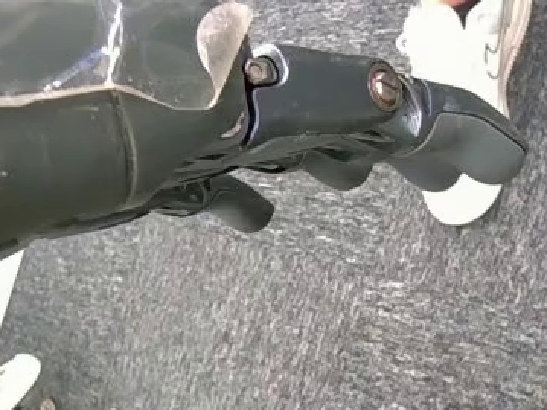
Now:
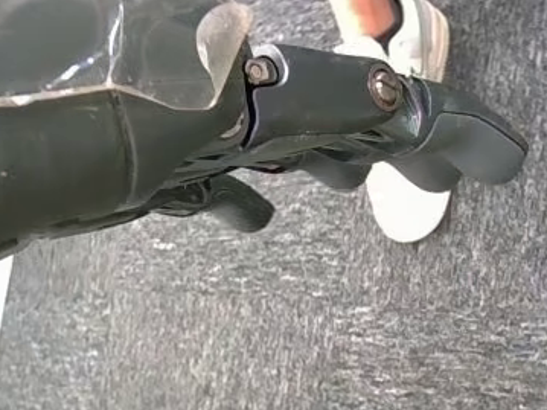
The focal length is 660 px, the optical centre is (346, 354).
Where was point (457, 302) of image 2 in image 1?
[492, 295]
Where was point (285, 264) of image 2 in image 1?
[323, 224]
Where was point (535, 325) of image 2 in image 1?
out of view
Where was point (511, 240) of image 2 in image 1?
out of view
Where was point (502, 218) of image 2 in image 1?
out of view
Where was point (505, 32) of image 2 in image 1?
out of view
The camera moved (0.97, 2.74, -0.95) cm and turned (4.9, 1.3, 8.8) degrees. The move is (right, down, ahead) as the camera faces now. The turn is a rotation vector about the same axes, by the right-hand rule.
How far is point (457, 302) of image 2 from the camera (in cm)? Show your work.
In image 1: (492, 295)
Lens distortion: small
Without the rotation = (492, 295) rotated by (-4.9, -1.3, -8.8) degrees = (469, 331)
Disparity in y = 331 − 302 = 29 px
Pixels from centre = 331 − 354 = -23 px
Depth = (focal length × move down − pixels from centre × move ahead) / disparity = (660 × 2.74 − (-23) × (-0.95)) / 29 = (1808.4 − 21.85) / 29 = 1786.55 / 29 = 61.6 cm
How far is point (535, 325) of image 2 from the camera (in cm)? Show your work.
In image 1: out of view, so can't triangulate
Depth ≈ 56.6 cm
